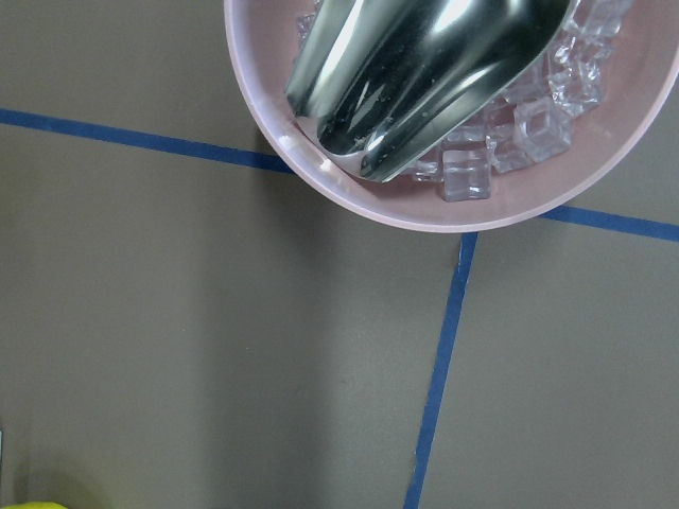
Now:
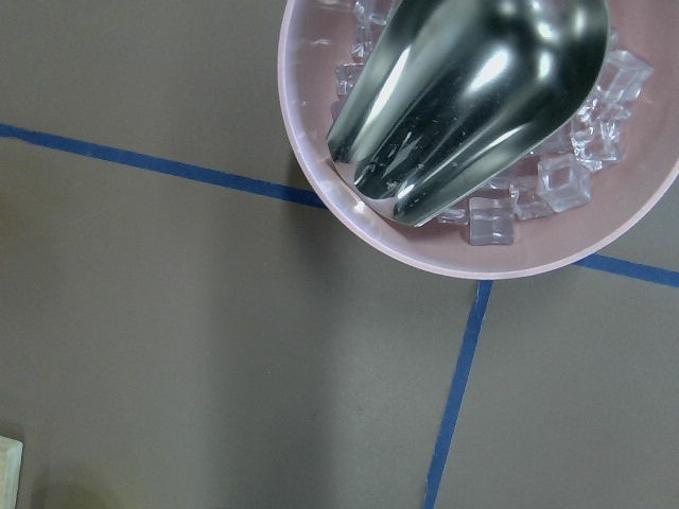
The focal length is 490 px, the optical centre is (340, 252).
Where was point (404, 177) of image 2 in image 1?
[372, 131]
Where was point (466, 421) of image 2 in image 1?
[454, 390]
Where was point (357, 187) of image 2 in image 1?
[321, 143]
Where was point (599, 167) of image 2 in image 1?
[580, 111]
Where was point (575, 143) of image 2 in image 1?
[554, 87]
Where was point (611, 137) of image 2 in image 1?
[591, 77]
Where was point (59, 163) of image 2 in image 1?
[19, 141]
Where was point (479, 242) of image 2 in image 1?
[455, 198]
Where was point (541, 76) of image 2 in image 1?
[511, 13]
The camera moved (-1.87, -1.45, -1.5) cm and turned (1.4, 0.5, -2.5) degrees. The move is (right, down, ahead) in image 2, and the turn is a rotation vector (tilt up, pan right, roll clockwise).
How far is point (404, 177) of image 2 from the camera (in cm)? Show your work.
Match in image 1: (372, 131)
Lens distortion: small
Without the rotation = (372, 131) rotated by (-1.4, -0.5, 2.5) degrees = (372, 145)
Parallax in x = 372 − 404 = -32 px
Pixels from centre = 372 − 340 = 32 px
Depth = (focal length × move right − pixels from centre × move ahead) ÷ parallax = (490 × (-1.87) − 32 × (-1.5)) ÷ (-32) = (-916.3 − (-48)) ÷ (-32) = -868.3 ÷ (-32) = 27.1 cm
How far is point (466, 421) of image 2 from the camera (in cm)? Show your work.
Match in image 1: (454, 390)
Lens distortion: small
Without the rotation = (454, 390) rotated by (-1.4, -0.5, 2.5) degrees = (444, 408)
Parallax in x = 444 − 466 = -22 px
Pixels from centre = 444 − 340 = 104 px
Depth = (focal length × move right − pixels from centre × move ahead) ÷ parallax = (490 × (-1.87) − 104 × (-1.5)) ÷ (-22) = (-916.3 − (-156)) ÷ (-22) = -760.3 ÷ (-22) = 34.6 cm
